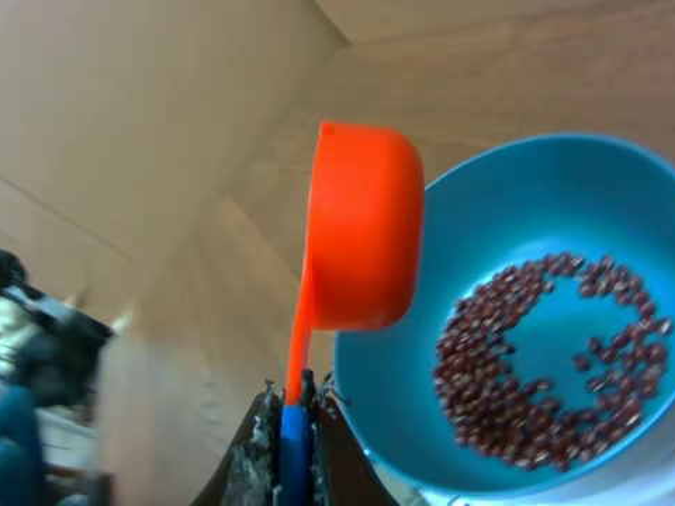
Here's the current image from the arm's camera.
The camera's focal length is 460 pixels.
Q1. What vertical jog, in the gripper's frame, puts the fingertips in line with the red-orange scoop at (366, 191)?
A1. up by 38 mm

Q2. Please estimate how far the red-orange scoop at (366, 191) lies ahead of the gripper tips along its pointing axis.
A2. roughly 36 mm

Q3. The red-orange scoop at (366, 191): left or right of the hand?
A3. right

